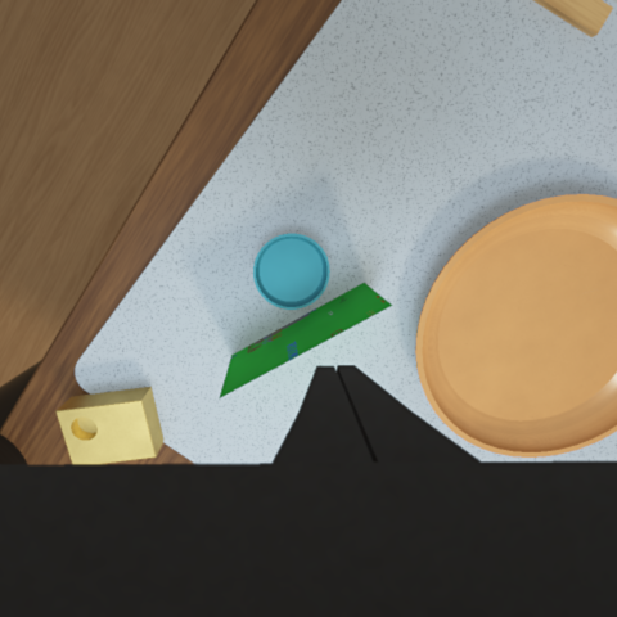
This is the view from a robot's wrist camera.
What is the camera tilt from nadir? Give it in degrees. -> 16
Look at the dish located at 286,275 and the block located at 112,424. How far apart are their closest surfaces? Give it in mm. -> 108
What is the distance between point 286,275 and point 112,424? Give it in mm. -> 159
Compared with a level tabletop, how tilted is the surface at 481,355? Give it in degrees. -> 0
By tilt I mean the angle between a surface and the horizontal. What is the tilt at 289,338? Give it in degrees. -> 90
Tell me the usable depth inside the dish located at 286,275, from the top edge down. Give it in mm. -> 7
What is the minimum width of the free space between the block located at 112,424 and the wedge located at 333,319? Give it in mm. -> 64
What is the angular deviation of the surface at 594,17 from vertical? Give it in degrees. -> 90
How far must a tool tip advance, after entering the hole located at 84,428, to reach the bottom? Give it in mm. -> 9
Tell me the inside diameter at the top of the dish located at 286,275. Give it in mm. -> 47
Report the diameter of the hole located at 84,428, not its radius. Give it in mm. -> 18
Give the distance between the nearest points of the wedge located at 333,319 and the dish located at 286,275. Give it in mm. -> 7
